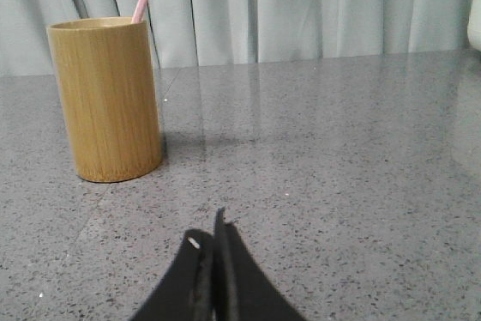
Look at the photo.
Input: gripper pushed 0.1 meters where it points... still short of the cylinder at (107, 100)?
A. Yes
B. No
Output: A. Yes
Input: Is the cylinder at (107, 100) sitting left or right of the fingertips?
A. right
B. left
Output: B. left
